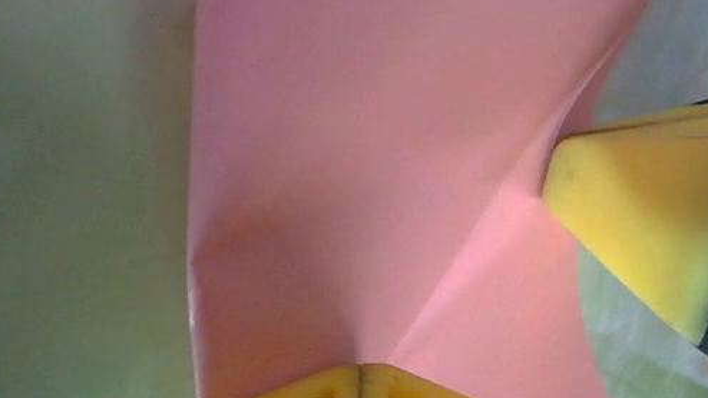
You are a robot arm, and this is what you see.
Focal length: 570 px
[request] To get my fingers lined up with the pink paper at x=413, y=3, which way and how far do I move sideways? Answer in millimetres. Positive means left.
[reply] -7
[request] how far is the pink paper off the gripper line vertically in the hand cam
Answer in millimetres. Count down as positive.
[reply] -56
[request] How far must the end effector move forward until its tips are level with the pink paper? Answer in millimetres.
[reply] 12
